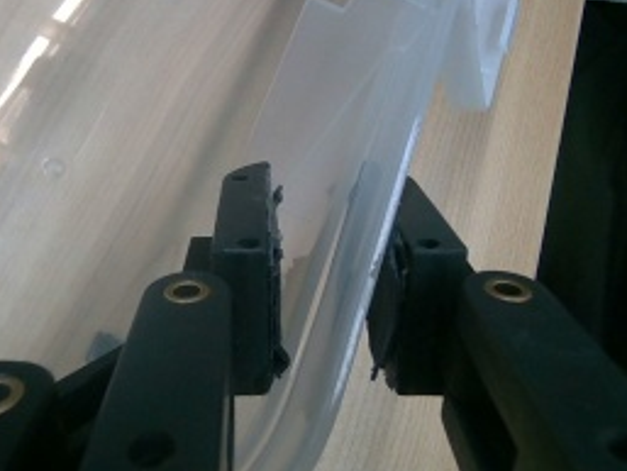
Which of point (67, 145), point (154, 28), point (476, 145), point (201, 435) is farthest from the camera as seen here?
point (476, 145)

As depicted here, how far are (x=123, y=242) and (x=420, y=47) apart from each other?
0.113 metres

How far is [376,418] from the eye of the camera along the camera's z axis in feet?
0.560

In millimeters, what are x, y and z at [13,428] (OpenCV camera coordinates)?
(-32, 20, 54)

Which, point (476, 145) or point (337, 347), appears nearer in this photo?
point (337, 347)

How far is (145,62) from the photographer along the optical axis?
0.180 meters

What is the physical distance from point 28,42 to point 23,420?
157 millimetres

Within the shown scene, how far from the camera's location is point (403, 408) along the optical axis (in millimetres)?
174

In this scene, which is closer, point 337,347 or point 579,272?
point 337,347

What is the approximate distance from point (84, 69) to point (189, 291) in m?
0.133

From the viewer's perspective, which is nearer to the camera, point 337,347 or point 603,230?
point 337,347

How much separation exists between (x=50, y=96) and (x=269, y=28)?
84mm

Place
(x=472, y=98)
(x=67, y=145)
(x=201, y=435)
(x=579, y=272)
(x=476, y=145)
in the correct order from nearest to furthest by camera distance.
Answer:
(x=201, y=435)
(x=472, y=98)
(x=67, y=145)
(x=476, y=145)
(x=579, y=272)

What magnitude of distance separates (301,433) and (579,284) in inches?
7.88

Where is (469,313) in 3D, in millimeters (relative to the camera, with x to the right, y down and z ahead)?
(21, 10, 72)

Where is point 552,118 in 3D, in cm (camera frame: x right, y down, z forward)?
(10.0, -4.9, 22.8)

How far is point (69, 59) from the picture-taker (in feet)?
0.564

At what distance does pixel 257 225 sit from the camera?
81 mm

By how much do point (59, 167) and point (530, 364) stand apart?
0.150 m

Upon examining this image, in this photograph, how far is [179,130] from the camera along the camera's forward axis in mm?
177

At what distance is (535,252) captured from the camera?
20.6cm

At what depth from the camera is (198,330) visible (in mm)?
65

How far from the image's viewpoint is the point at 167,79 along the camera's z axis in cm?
18.1
